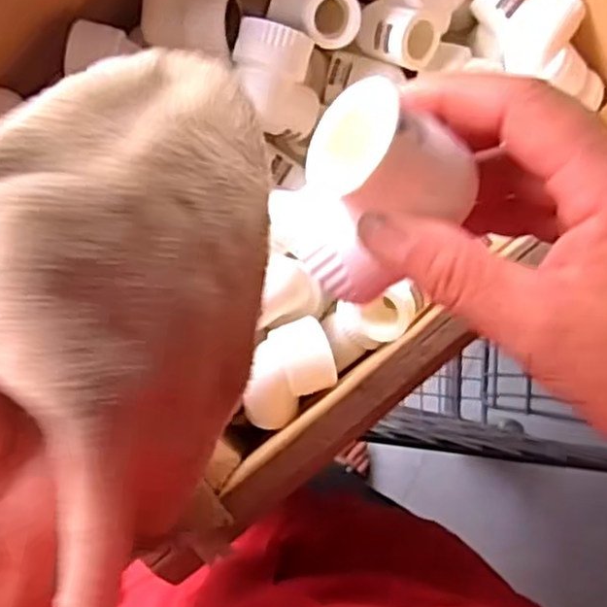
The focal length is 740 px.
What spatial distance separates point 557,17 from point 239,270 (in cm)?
32.7

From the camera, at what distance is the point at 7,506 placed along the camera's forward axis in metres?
0.23

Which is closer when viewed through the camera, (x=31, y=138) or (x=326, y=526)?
(x=31, y=138)

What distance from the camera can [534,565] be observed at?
125.5cm

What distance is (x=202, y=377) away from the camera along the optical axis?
9.53 inches

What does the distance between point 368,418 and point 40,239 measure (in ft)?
0.56

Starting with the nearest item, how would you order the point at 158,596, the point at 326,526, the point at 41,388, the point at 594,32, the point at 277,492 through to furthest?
the point at 41,388, the point at 277,492, the point at 158,596, the point at 326,526, the point at 594,32

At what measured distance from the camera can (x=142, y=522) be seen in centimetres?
25.7

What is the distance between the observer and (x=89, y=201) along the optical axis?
0.20 metres

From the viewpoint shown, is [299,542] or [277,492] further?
[299,542]

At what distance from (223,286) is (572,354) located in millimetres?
107

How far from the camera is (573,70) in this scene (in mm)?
474

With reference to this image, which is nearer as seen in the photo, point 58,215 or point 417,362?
point 58,215

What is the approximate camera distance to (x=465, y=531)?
4.352ft

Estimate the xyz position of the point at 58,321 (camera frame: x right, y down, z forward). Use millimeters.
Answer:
(-61, 5, 185)

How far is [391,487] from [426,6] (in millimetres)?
1034

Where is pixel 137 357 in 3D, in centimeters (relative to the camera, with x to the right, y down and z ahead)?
(-4.6, 1.5, 20.2)

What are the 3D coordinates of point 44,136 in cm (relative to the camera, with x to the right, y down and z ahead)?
(-7.1, -4.5, 20.5)

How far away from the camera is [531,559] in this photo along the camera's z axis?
1260 mm

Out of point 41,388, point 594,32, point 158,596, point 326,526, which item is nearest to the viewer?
point 41,388

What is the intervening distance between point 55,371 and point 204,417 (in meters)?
0.08

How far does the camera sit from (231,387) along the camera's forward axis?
0.862 feet

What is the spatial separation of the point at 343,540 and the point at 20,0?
1.110 feet
